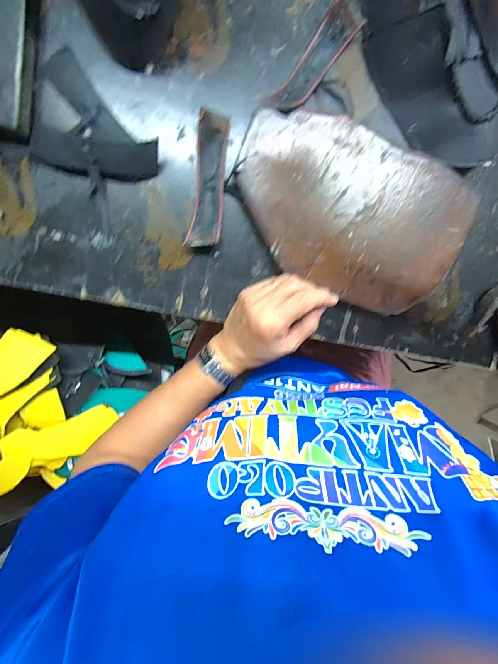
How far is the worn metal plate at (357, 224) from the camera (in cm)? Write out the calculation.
Edges: (238, 153), (457, 257)
Physical size ~ 26.7 cm
Size in the image = sqrt((457 - 238)**2 + (257 - 153)**2) = 242 px
Focal length ~ 290 px
Distance = focal length * physical size / size in the image = 290 * 26.7 / 242 = 32.0 cm
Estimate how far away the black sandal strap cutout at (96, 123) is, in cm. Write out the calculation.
Edges: (44, 63), (154, 177)
Physical size ~ 15.5 cm
Size in the image = sqrt((154 - 44)**2 + (177 - 63)**2) = 158 px
Distance = focal length * physical size / size in the image = 290 * 15.5 / 158 = 28.4 cm
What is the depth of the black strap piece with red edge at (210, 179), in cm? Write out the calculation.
Edges: (216, 113), (201, 249)
Physical size ~ 14.2 cm
Size in the image = sqrt((216 - 201)**2 + (249 - 113)**2) = 137 px
Distance = focal length * physical size / size in the image = 290 * 14.2 / 137 = 30.1 cm
